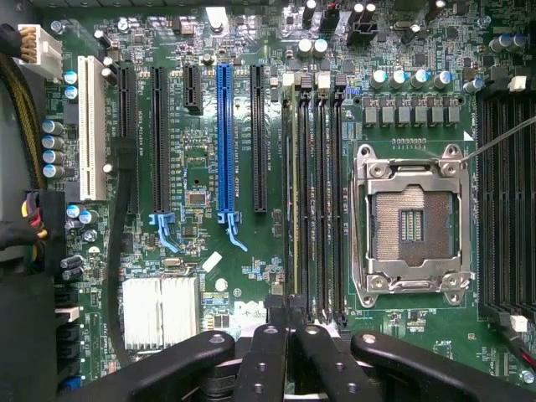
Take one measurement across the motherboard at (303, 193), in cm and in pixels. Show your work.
Physical span ≈ 26.6 cm
Edge pixels: (64, 193), (480, 193)
Span in the image = 480 - 64 = 416 px
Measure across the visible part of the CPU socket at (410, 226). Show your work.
Physical span ≈ 8.4 cm
Edge pixels: (409, 159), (411, 293)
Span in the image = sqrt((411 - 409)^2 + (293 - 159)^2) = 134 px
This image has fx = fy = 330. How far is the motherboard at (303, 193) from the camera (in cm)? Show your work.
Distance = focal length * physical span / span in the image = 330 * 26.6 / 416 = 21.1 cm
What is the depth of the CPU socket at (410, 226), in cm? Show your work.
Distance = focal length * physical span / span in the image = 330 * 8.4 / 134 = 20.7 cm
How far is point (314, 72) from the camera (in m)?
0.21
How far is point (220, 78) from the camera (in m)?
0.20
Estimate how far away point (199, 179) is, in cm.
21.0
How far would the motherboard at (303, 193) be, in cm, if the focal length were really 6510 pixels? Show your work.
Distance = focal length * physical span / span in the image = 6510 * 26.6 / 416 = 416.3 cm
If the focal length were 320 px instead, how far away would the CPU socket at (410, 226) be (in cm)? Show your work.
Distance = focal length * physical span / span in the image = 320 * 8.4 / 134 = 20.1 cm
